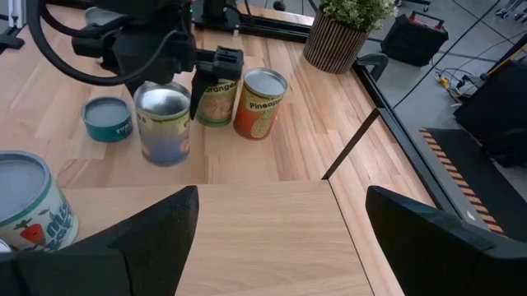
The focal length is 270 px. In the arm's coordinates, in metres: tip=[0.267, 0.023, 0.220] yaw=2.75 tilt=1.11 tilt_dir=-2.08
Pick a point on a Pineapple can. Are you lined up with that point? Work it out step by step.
Pineapple can: at (258, 102)
Spot straight below the gripper: below the image
Gap right in the image ≈ 0.022 m
Gap up in the image ≈ 0.263 m
Image right, in the arm's axes = (cos(yaw), sin(yaw)) = (cos(2.75), sin(2.75)) = (-0.924, 0.382)
Image up, in the arm's axes = (-sin(yaw), cos(yaw)) = (-0.382, -0.924)
Move = gap right × image right + gap up × image up = 0.022 × (-0.924, 0.382) + 0.263 × (-0.382, -0.924) = (-0.121, -0.235) m
Target = tip + move = (0.267, 0.023) + (-0.121, -0.235) = (0.146, -0.212) m
Distance to move = √((-0.121)² + (-0.235)²) = 0.264 m
Lined up (within 0.02 m)? 0.264 ≥ 0.02, so no
